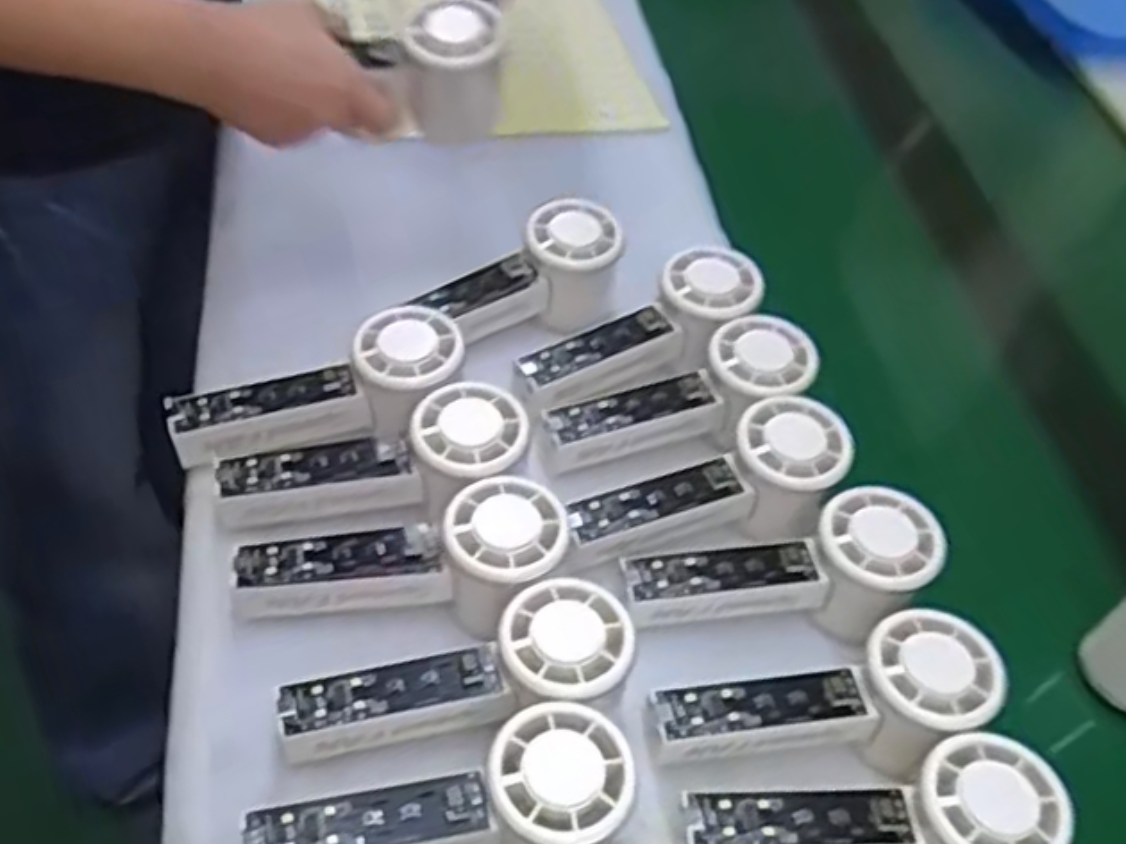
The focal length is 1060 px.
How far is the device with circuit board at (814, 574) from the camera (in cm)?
51.9
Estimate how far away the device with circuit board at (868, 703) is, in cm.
46.9
